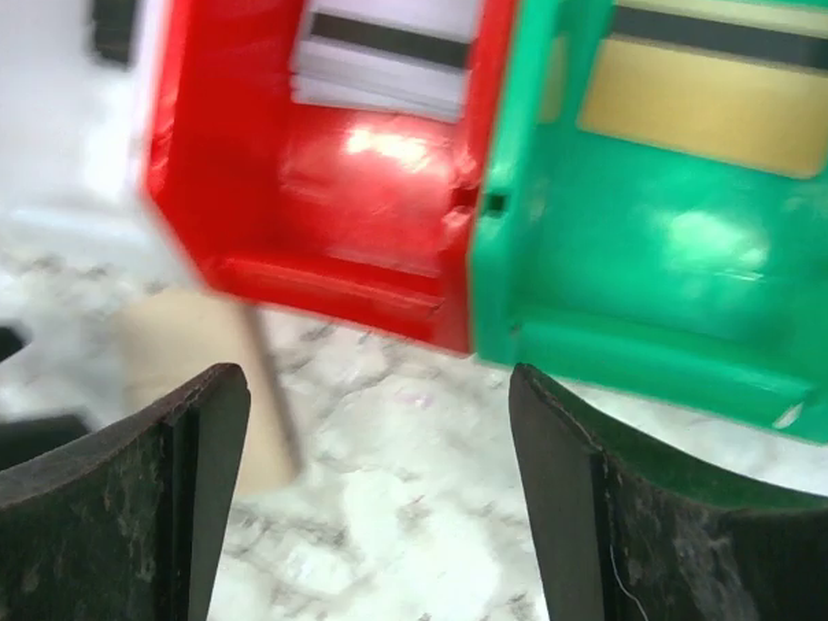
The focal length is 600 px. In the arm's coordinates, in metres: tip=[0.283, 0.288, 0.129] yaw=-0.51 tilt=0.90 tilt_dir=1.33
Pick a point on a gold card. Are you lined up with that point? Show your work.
Gold card: pixel (725, 71)
Going straight down, the gripper lands at: (450, 348)
Offset right in the picture ≈ 0.098 m
Offset up in the picture ≈ 0.102 m
Picture right, in the arm's axes = (cos(yaw), sin(yaw)) = (cos(-0.51), sin(-0.51)) = (0.873, -0.488)
Picture up, in the arm's axes = (-sin(yaw), cos(yaw)) = (0.488, 0.873)
Move = offset right × picture right + offset up × picture up = 0.098 × (0.873, -0.488) + 0.102 × (0.488, 0.873) = (0.135, 0.041) m
Target = tip + move = (0.283, 0.288) + (0.135, 0.041) = (0.418, 0.329) m
Length of the move = √(0.135² + 0.041²) = 0.141 m
Lined up (within 0.02 m)? 0.141 ≥ 0.02, so no
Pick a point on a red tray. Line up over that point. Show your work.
Red tray: pixel (314, 198)
Going straight down, the gripper lands at: (450, 348)
Offset right in the picture ≈ -0.072 m
Offset up in the picture ≈ 0.065 m
Picture right, in the arm's axes = (cos(yaw), sin(yaw)) = (cos(-0.51), sin(-0.51)) = (0.873, -0.488)
Picture up, in the arm's axes = (-sin(yaw), cos(yaw)) = (0.488, 0.873)
Move = offset right × picture right + offset up × picture up = -0.072 × (0.873, -0.488) + 0.065 × (0.488, 0.873) = (-0.031, 0.092) m
Target = tip + move = (0.283, 0.288) + (-0.031, 0.092) = (0.252, 0.380) m
Length of the move = √((-0.031)² + 0.092²) = 0.097 m
Already lined up (within 0.02 m)? 0.097 ≥ 0.02, so no
